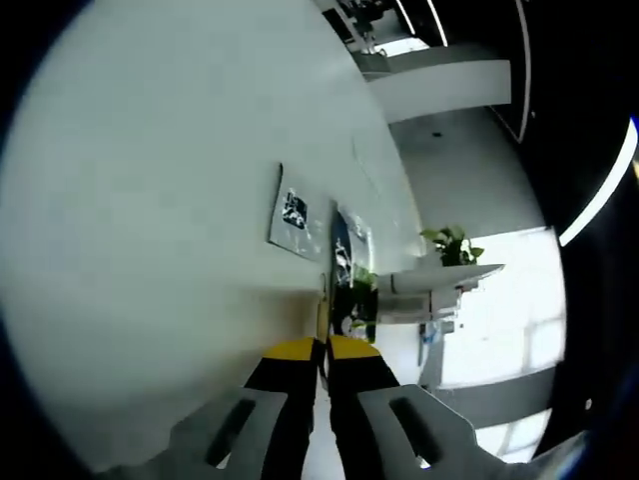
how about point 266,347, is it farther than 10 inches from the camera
nope
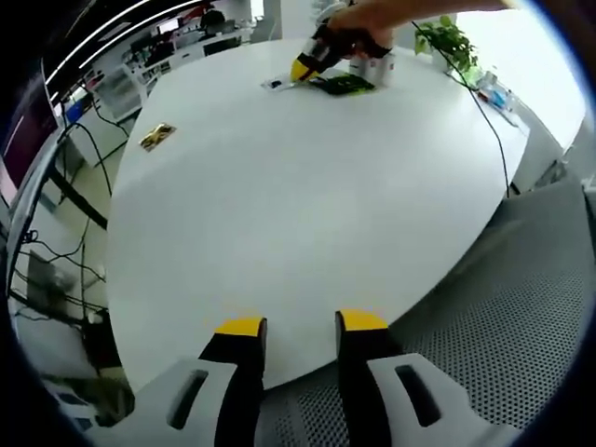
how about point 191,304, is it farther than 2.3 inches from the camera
yep
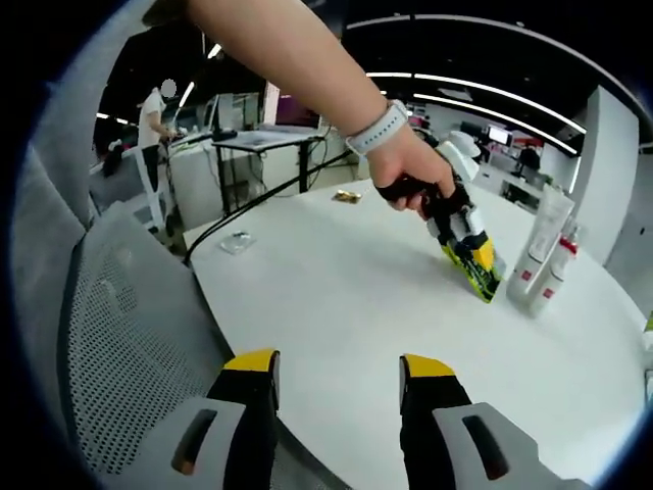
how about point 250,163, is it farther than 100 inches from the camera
nope
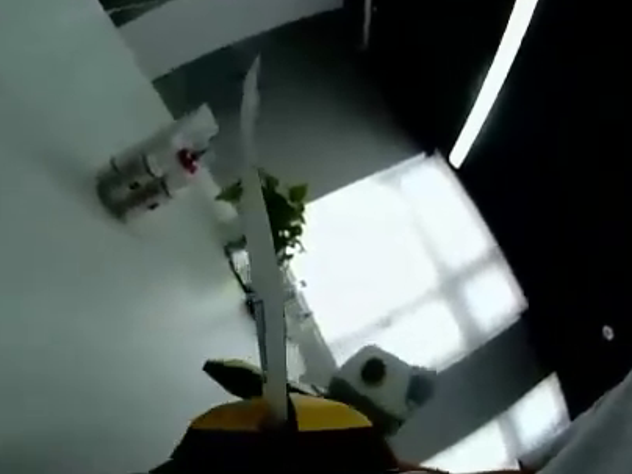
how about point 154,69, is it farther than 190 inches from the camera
nope
